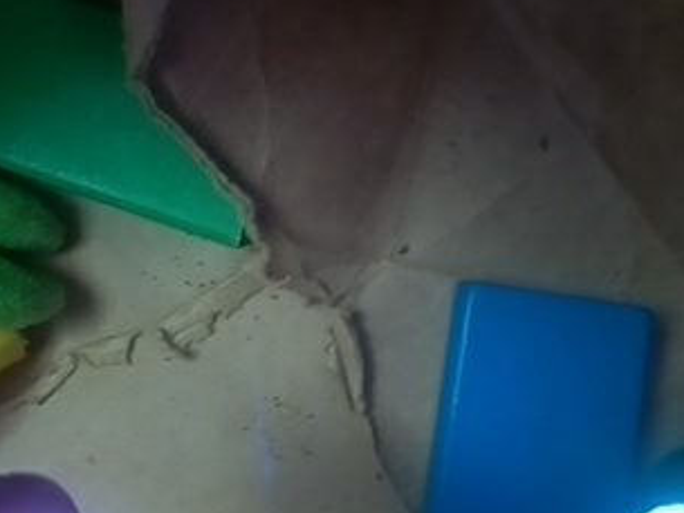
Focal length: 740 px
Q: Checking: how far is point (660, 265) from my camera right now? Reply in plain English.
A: The range from the camera to point (660, 265) is 4.9 in.
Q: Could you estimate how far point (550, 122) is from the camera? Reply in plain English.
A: From the viewpoint of this photo, point (550, 122) is 5.0 in away.
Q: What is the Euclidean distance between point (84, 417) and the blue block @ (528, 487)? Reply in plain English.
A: The estimated distance from the blue block @ (528, 487) to point (84, 417) is 3.1 in.
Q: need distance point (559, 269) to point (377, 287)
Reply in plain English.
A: Going straight from point (559, 269) to point (377, 287) covers 1.2 in.
